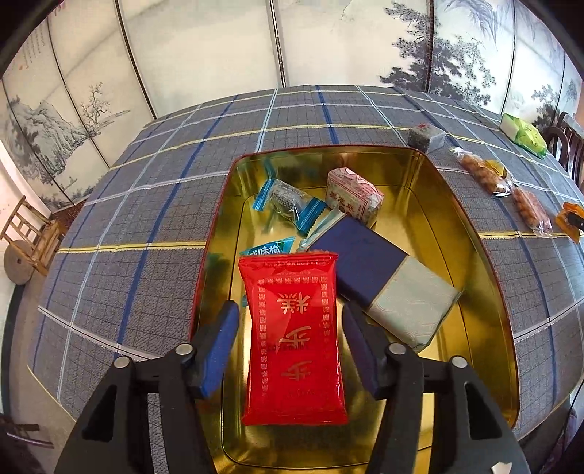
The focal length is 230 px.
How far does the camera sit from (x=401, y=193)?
20.7 cm

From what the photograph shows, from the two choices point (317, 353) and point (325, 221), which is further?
point (325, 221)

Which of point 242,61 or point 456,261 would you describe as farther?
point 242,61

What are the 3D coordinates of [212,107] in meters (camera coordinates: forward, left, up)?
(0.450, 0.193, 0.348)

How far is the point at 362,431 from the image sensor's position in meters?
0.100

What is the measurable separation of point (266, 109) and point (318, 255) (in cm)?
37.5

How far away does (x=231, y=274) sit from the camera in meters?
0.166

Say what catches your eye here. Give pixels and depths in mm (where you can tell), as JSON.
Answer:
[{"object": "pink-printed block", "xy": [354, 193], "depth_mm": 169}, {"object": "light blue wrapper", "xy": [270, 250]}, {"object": "red packet", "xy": [292, 339], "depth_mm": 116}, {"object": "gold tin", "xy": [481, 257], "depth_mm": 107}, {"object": "blue twist-wrapped sweet", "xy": [288, 202], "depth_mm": 183}]

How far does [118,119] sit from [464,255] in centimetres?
113.0

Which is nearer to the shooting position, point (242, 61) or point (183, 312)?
point (183, 312)

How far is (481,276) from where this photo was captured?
0.107 meters

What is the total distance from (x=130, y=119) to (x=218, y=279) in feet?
3.122

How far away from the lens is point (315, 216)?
19.4 cm

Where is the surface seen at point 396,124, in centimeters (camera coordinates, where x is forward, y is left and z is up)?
(30.4, -17.7, 20.8)

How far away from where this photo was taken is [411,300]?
0.128 meters

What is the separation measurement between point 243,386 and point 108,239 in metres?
0.246

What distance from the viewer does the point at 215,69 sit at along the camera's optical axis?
20.42 inches

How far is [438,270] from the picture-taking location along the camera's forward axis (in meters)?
0.154
